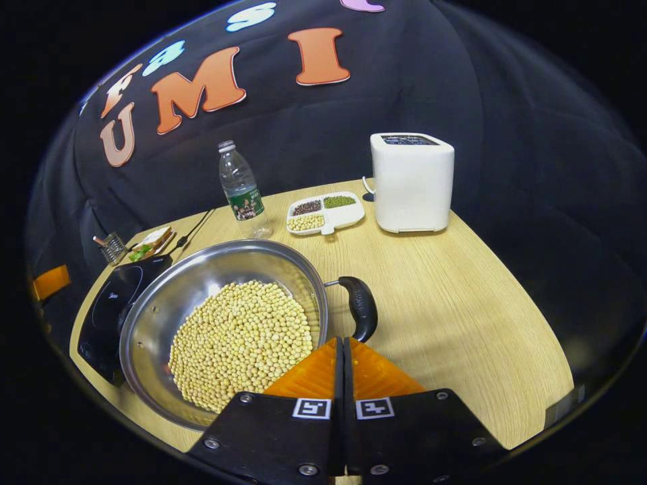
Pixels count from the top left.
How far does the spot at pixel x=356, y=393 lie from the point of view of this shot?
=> The spot at pixel x=356, y=393 appears at a camera distance of 7.3 cm.
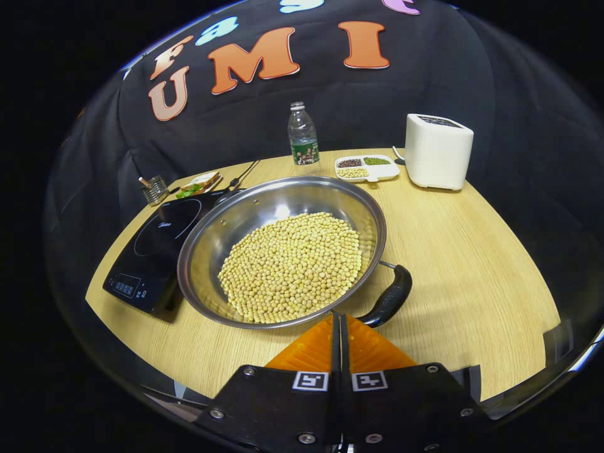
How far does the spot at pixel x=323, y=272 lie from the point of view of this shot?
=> The spot at pixel x=323, y=272 appears at a camera distance of 23.8 cm.
